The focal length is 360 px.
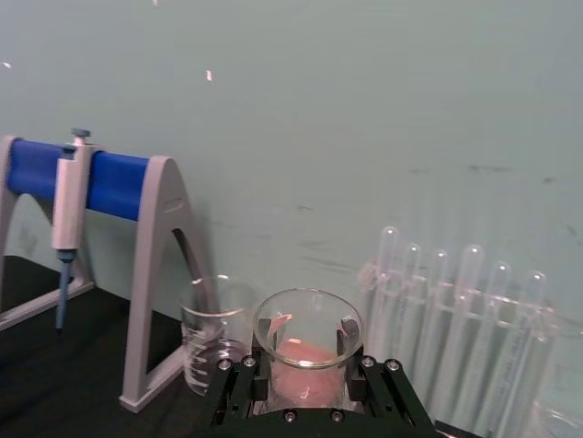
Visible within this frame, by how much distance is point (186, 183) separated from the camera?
49.3 cm

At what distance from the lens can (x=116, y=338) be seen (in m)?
0.520

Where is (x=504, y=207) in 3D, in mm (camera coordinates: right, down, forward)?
(190, -10, 323)

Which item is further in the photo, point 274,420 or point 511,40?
point 511,40

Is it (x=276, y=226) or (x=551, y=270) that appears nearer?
(x=551, y=270)

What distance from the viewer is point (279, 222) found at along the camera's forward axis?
0.440m

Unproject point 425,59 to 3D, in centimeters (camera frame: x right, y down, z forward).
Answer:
(11.9, -14.2, 32.0)

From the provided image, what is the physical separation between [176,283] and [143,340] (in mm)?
171

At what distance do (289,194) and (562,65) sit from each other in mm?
272

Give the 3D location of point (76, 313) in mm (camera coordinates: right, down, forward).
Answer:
(-343, 151, 572)

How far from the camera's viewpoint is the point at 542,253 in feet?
1.046

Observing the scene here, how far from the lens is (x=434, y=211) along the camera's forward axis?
352 millimetres

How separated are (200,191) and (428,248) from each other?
29.3 centimetres

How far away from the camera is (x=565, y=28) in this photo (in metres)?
0.272

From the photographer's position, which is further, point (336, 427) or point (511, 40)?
point (511, 40)

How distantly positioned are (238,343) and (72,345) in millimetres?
262

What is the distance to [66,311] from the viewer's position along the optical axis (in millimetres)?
576

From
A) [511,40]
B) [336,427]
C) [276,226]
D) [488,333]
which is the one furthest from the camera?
[276,226]

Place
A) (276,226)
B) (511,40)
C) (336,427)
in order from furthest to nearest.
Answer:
(276,226), (511,40), (336,427)

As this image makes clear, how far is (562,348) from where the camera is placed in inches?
13.11

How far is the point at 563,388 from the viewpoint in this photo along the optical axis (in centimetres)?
34.2

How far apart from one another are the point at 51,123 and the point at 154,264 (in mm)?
386
